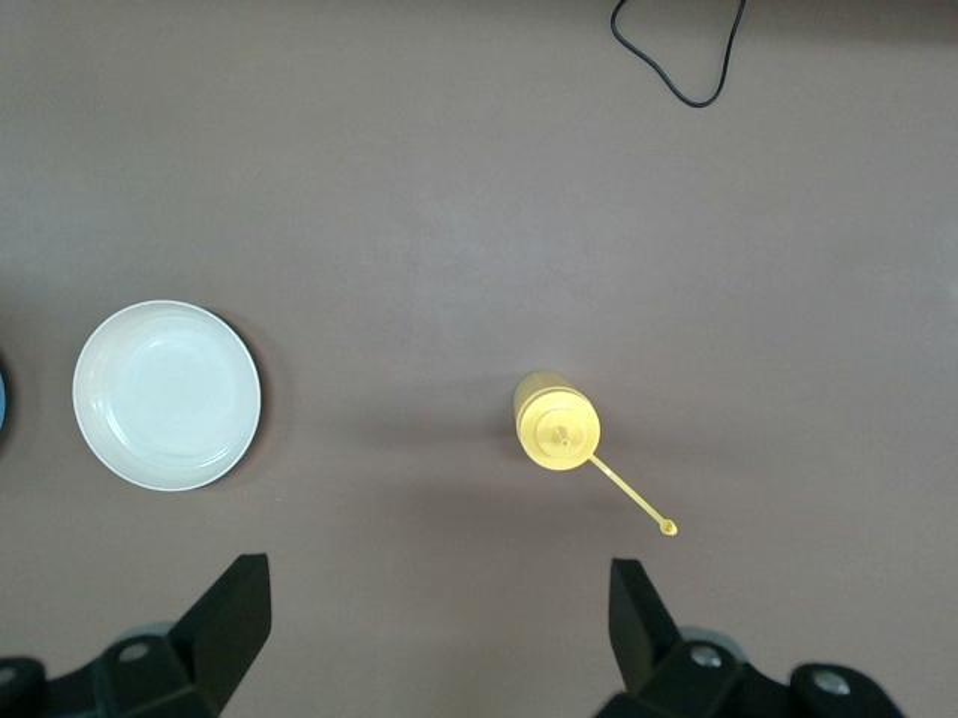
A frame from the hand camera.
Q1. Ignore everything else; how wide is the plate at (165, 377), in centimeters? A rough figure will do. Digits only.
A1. 19

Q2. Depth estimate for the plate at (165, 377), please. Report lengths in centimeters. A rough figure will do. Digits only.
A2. 61

